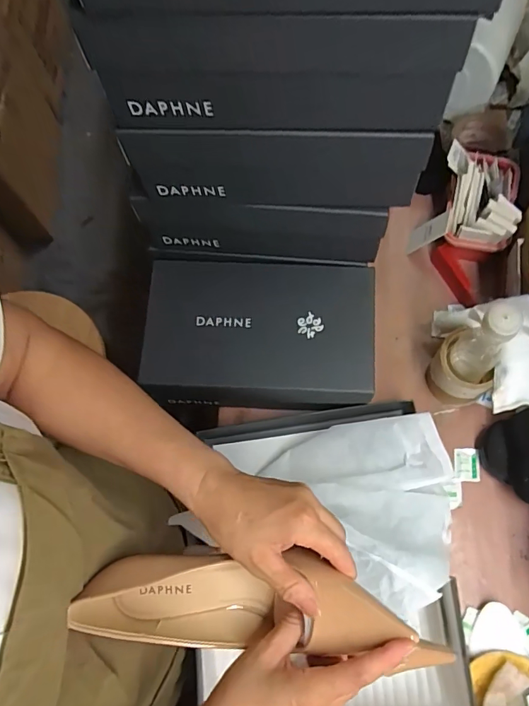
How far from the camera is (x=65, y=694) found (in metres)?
0.27

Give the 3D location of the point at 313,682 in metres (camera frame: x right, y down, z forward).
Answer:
(0.035, 0.231, 0.271)

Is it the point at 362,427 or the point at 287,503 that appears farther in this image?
the point at 362,427

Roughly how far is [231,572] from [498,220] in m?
0.59

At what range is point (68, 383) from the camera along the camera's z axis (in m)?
0.37

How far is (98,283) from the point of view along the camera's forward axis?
5.369 ft

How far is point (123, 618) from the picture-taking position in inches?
13.09

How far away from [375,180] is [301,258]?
157mm

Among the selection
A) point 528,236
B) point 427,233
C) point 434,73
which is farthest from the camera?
point 427,233

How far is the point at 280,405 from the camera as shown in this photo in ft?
2.07

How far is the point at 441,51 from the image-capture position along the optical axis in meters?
0.39

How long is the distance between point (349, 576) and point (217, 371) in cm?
32.5

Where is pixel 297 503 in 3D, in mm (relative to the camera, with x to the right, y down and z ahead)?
(28, 116, 315)

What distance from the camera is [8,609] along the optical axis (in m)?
0.23

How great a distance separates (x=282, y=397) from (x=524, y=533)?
376 mm

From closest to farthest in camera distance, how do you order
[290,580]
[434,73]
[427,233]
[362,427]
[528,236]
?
[290,580] < [434,73] < [362,427] < [528,236] < [427,233]

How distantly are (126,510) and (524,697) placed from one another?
0.52 m

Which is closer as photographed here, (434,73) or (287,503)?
(287,503)

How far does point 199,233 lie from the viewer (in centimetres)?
61.3

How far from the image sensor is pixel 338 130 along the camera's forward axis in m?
0.46

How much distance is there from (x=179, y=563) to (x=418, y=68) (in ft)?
1.45

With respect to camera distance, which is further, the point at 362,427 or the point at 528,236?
the point at 528,236

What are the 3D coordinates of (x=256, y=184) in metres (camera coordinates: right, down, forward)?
(0.000, -0.167, 0.529)
